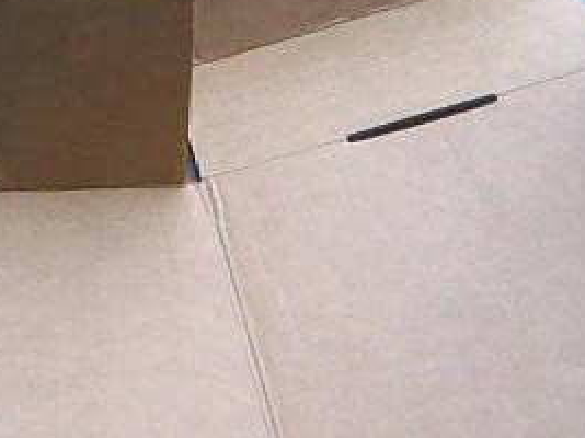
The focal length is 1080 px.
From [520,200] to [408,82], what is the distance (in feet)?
0.291

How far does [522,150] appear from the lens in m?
0.443

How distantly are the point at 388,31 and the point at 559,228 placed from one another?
0.496 feet

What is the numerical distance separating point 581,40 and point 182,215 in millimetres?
200

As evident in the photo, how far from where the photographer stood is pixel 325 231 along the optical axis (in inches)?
16.25

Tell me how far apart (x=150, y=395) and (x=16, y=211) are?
10.1cm

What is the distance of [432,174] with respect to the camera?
1.423ft

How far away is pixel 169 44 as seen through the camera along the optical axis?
1.284 feet

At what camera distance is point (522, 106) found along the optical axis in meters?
0.464

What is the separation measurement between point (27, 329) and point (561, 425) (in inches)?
6.89

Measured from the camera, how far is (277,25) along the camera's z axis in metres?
0.505

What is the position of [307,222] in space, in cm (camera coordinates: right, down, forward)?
(0.6, 0.1, 41.6)

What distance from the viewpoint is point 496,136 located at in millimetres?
450

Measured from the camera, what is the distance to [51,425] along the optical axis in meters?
0.331

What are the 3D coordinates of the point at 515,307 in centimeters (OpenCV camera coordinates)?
(7.6, 3.1, 37.9)

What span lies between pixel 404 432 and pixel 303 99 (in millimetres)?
185

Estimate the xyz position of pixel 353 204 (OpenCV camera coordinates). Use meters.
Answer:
(0.023, -0.005, 0.423)

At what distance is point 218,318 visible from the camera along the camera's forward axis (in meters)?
0.377
